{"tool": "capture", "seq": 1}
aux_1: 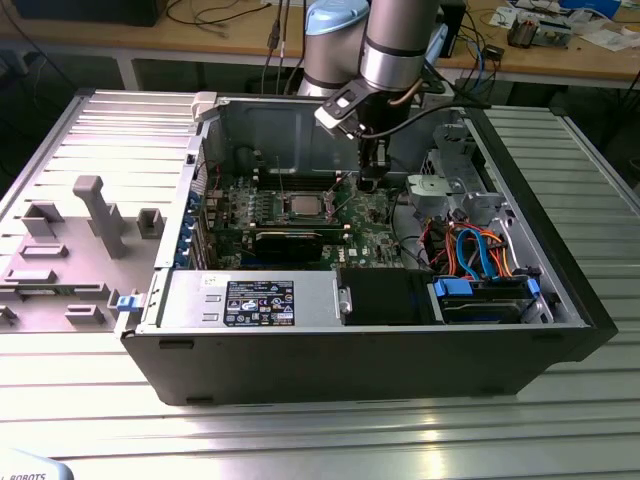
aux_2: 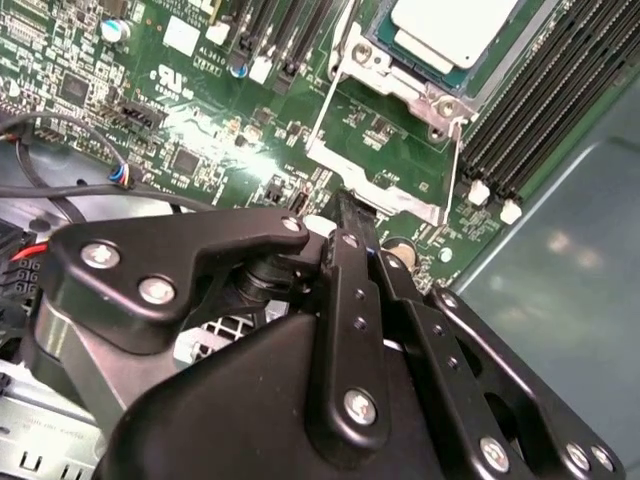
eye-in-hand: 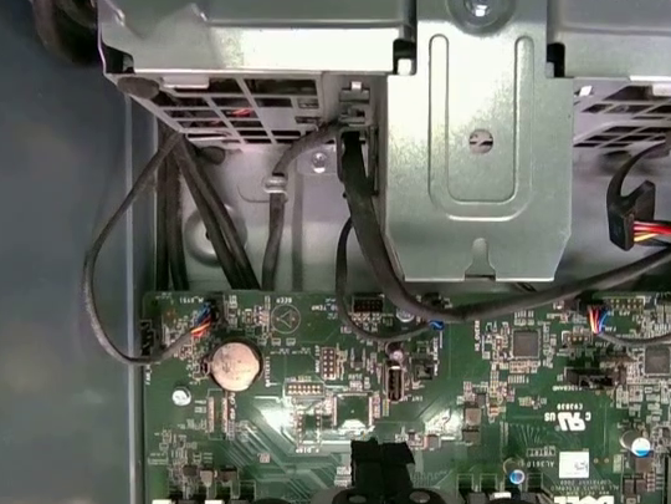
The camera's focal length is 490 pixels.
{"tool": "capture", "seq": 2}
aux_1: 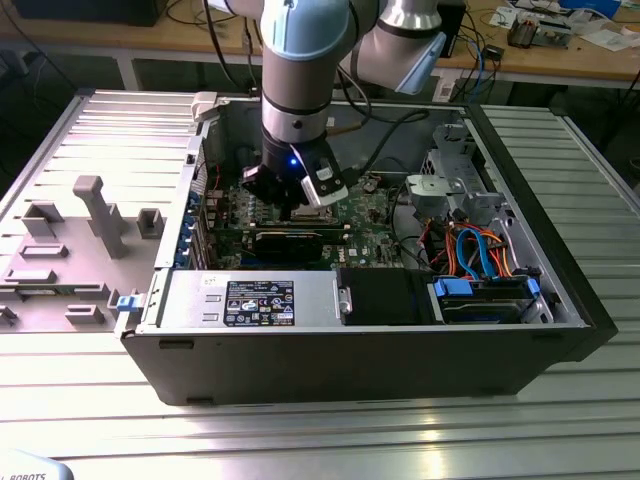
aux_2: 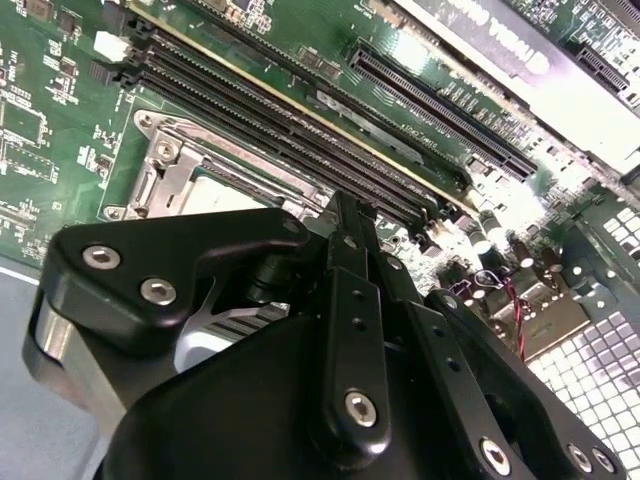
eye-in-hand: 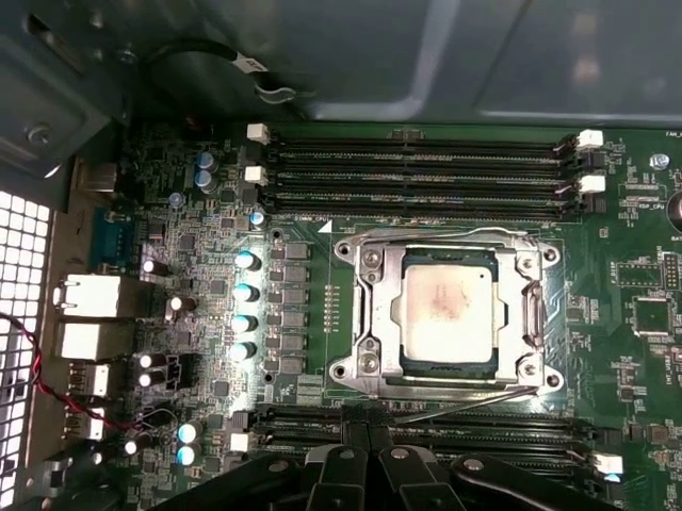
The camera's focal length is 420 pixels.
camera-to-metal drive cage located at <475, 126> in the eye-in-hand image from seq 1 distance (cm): 12.5
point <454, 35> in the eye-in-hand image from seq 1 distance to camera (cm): 12.5
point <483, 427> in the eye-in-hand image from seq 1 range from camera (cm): 20.6
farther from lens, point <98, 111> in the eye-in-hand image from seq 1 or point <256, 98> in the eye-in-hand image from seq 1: point <98, 111> in the eye-in-hand image from seq 1
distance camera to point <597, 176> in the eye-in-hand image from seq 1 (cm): 22.1
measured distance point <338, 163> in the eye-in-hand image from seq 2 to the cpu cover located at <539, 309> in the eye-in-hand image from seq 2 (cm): 11.2
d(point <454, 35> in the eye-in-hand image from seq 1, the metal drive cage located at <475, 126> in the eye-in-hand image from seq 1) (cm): 2.4
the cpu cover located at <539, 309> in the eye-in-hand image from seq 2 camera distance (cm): 18.5
